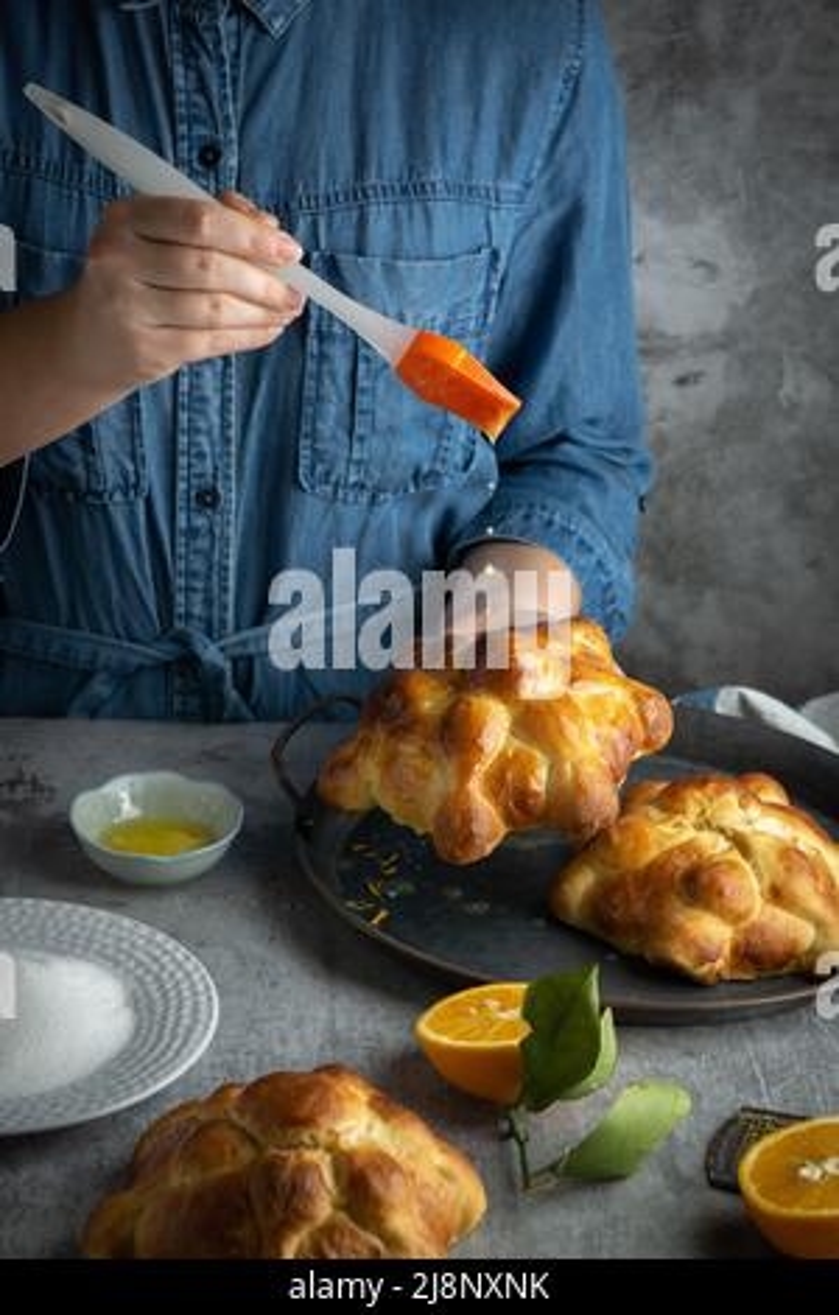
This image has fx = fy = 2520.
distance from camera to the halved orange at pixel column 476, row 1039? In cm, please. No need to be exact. Approx. 93 cm.
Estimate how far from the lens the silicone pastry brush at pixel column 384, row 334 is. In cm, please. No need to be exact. Approx. 102 cm.
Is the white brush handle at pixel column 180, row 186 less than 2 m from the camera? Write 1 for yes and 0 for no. 1
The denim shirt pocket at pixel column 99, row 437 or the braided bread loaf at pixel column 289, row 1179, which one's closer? The braided bread loaf.
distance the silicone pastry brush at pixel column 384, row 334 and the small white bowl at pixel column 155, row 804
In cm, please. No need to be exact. Approx. 24 cm.
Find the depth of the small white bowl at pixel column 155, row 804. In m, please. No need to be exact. Approx. 1.12 m.
